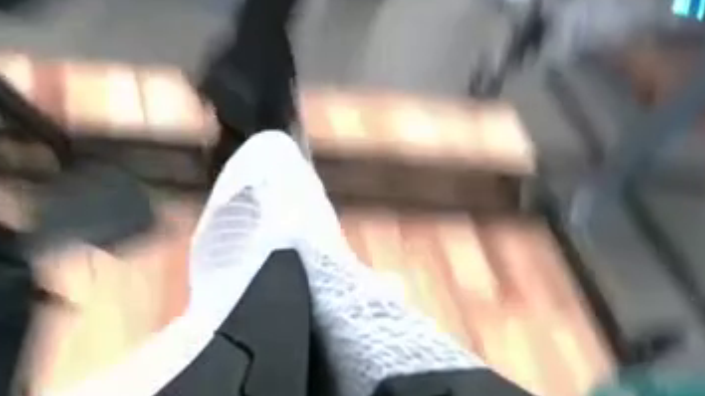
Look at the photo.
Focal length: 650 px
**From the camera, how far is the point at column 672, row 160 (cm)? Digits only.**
229.6

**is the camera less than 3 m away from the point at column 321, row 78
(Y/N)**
Y

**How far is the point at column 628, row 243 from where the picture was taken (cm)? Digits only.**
194.9

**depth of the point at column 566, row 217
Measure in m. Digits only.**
0.774

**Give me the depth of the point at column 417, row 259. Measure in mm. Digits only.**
676

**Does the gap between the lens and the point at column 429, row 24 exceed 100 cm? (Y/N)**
Y

